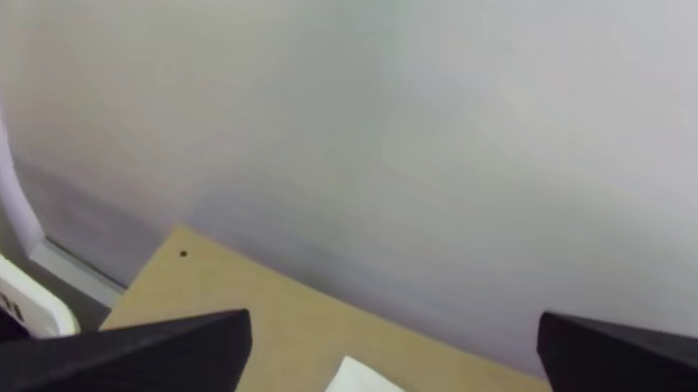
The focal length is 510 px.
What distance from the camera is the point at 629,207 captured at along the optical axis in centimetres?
37.3

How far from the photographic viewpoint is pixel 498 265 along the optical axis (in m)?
0.470

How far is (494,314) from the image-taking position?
1.702 feet

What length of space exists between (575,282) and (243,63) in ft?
1.200

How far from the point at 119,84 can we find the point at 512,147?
38.7cm

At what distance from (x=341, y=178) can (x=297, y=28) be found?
0.149m

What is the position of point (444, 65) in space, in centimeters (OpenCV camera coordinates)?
(6.8, -9.5, 35.4)

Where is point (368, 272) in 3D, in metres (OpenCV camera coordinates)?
(0.020, 0.083, 0.546)

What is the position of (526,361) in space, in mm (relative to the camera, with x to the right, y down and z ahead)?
(209, 199, 556)

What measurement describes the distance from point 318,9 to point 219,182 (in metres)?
0.243

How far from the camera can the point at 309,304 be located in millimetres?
456

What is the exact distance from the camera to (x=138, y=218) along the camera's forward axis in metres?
0.646

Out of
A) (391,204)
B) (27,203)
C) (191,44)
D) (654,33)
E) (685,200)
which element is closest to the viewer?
(654,33)

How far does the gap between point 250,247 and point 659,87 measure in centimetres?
46.4

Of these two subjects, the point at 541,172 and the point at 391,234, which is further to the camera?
the point at 391,234

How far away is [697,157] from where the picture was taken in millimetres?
319

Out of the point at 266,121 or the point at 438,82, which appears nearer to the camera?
the point at 438,82

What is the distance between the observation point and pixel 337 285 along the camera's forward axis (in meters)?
0.580

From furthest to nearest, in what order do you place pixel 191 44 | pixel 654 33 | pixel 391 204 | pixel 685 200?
pixel 391 204 → pixel 191 44 → pixel 685 200 → pixel 654 33

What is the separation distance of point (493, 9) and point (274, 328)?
31.4 cm

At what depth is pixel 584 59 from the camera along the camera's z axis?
0.310 metres

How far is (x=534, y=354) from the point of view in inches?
21.30

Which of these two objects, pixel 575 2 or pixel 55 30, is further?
pixel 55 30
